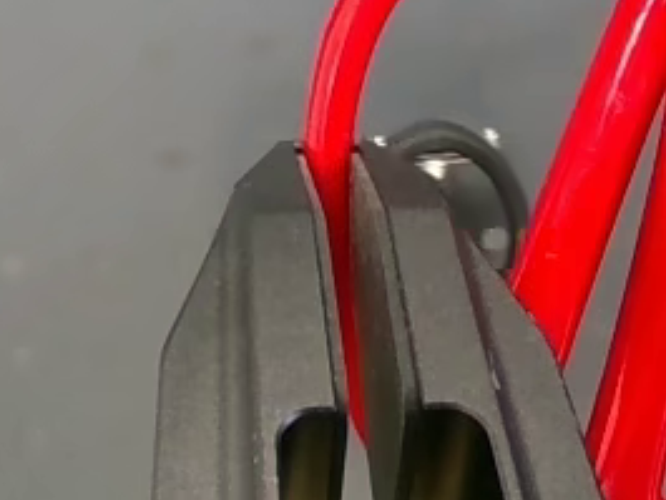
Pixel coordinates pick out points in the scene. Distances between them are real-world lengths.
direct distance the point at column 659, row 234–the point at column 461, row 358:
45 millimetres.
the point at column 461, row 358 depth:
90 millimetres.
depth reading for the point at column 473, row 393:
87 millimetres.
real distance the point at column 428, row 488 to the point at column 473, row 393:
11 millimetres.
